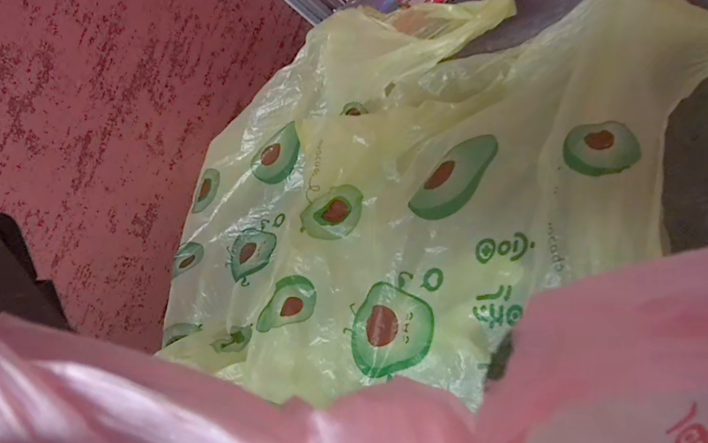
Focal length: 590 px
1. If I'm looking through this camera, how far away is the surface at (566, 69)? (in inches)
15.7 in.
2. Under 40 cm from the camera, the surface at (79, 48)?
Nope.
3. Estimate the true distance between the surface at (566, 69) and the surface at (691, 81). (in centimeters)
8.0 cm.
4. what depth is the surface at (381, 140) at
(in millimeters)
452 mm.
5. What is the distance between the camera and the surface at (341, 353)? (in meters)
0.404 m.
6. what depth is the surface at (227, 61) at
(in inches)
29.1 in.
